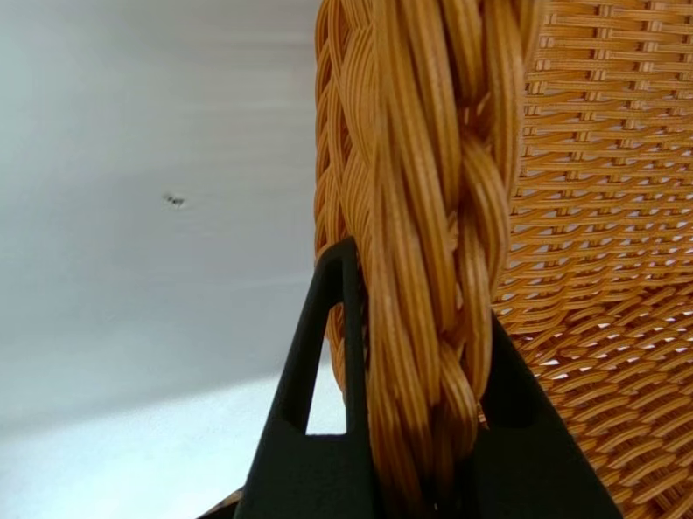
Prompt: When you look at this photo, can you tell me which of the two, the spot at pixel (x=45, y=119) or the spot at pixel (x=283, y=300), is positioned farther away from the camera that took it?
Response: the spot at pixel (x=283, y=300)

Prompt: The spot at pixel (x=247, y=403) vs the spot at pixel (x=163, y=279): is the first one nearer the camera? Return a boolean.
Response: false

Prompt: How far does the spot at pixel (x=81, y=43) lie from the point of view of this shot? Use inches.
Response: 6.3 in

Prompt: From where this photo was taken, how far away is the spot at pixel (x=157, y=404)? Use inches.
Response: 9.4 in

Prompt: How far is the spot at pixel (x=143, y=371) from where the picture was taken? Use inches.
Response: 8.9 in

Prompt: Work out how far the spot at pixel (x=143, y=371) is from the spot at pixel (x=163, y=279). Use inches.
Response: 1.8 in

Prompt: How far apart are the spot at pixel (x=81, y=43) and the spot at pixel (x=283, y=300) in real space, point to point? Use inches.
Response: 4.7 in

